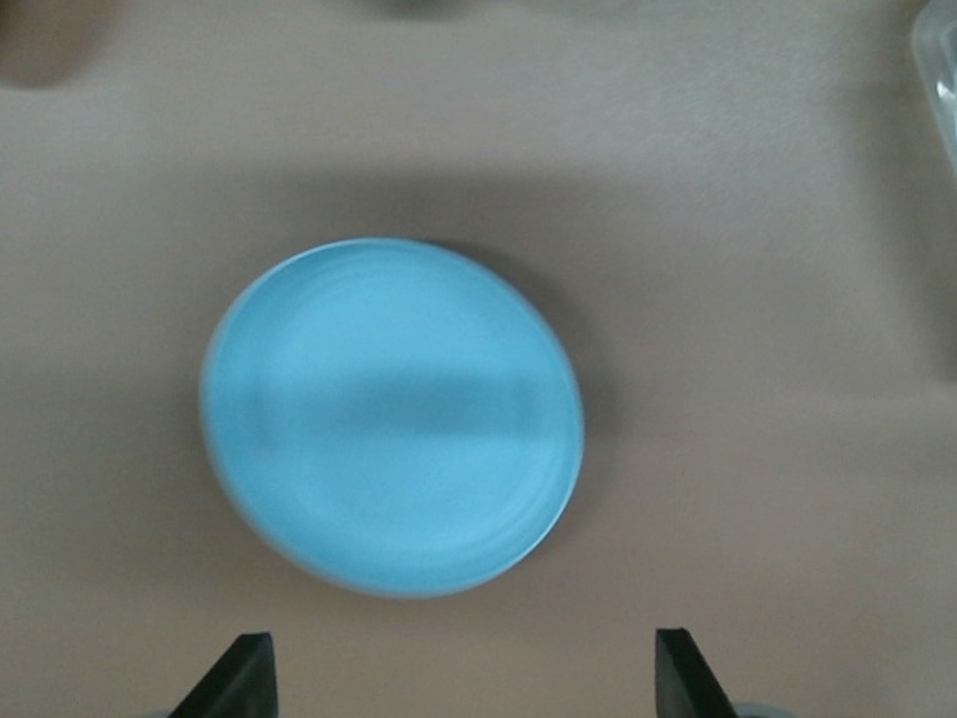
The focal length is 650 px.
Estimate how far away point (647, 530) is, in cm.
36.7
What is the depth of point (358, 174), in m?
0.31
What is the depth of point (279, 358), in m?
0.35
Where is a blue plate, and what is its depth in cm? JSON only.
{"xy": [393, 418], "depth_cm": 35.6}
